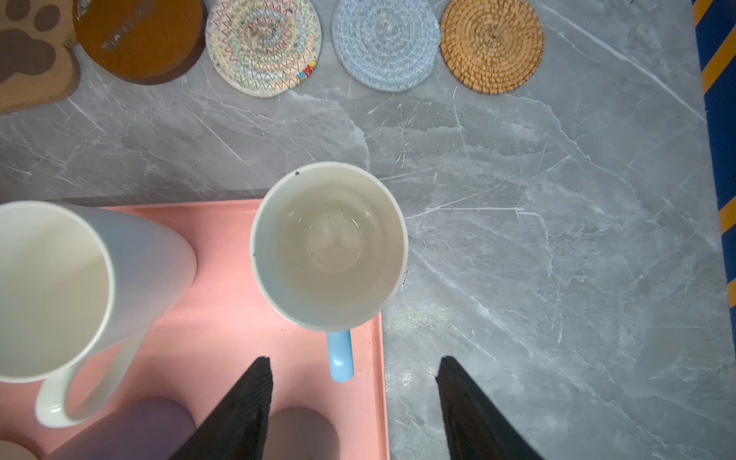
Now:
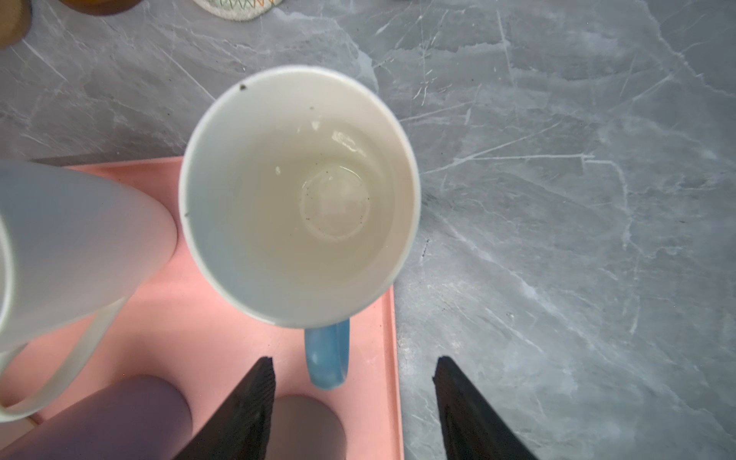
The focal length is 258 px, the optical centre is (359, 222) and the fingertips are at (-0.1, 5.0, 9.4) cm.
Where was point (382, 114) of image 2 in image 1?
[381, 189]
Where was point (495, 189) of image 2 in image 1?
[456, 232]
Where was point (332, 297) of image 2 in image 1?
[341, 314]
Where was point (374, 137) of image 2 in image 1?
[376, 203]
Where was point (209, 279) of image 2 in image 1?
[267, 298]
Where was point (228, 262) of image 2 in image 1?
[275, 287]
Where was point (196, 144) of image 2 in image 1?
[262, 209]
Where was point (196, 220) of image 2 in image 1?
[258, 259]
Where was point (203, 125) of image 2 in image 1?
[268, 196]
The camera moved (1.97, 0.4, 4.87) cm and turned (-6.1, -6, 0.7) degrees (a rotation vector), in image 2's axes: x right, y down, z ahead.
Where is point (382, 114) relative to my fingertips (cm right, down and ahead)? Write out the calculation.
Match in image 1: (381, 189)
Lens distortion: small, but non-square pixels can throw off triangulation
Depth ≈ 8.5 cm
Right of the camera ≈ 0.8 cm
Down from the camera ≈ -3.3 cm
Offset = (right, down, depth) - fingertips = (0.8, -3.3, 8.5) - (-0.1, 5.0, 9.4) = (0.9, -8.3, -0.9) cm
Between the fingers? no
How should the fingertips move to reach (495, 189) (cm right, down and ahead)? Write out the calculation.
Match in image 1: (456, 232)
Lens distortion: small, but non-square pixels can throw off triangulation
Depth ≈ 19.0 cm
Right of the camera = (x - centre x) · depth / focal length = (495 - 359) · 19.0 / 258 = 10.0 cm
Down from the camera = (y - centre y) · depth / focal length = (189 - 222) · 19.0 / 258 = -2.4 cm
Offset = (right, down, depth) - fingertips = (10.0, -2.4, 19.0) - (-0.1, 5.0, 9.4) = (10.1, -7.4, 9.6) cm
Between the fingers? no
